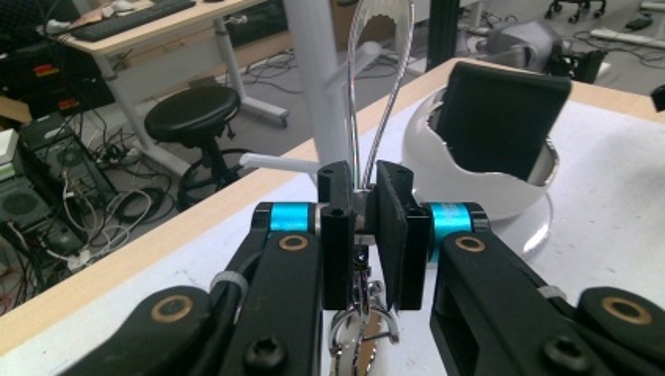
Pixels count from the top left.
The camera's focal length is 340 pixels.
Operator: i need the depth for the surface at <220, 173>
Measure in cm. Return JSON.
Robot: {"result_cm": 130.0}
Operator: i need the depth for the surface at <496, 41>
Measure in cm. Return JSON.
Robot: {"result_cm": 182.1}
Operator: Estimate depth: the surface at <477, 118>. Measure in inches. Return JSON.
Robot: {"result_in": 10.8}
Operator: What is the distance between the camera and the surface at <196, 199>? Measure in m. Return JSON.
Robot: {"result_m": 1.307}
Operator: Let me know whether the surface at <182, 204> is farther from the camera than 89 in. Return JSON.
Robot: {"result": false}
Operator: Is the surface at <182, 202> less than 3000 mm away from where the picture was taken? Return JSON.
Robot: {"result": true}
